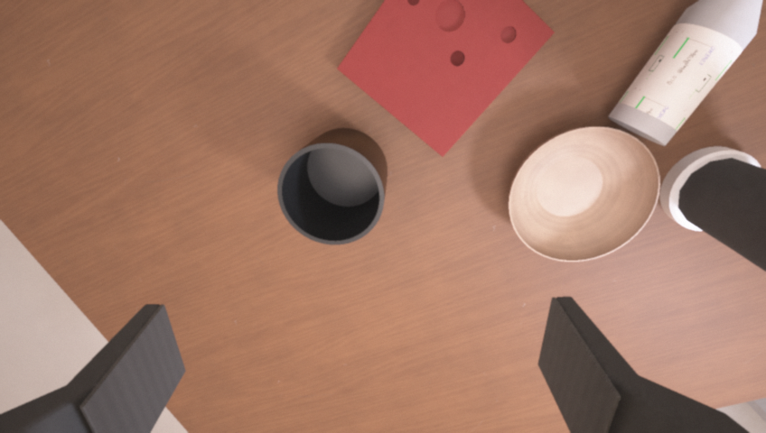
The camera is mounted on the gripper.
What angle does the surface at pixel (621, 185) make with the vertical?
60 degrees
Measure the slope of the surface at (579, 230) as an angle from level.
30 degrees
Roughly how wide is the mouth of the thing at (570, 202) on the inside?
14.5 cm
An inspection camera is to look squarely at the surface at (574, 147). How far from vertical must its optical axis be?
28 degrees
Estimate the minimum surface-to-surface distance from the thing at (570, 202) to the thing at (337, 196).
12.9 cm
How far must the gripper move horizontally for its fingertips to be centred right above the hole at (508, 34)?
12.7 cm
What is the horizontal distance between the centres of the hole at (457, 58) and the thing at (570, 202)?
19.0 cm
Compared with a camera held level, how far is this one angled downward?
67 degrees
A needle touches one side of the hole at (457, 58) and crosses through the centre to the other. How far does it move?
1.4 cm
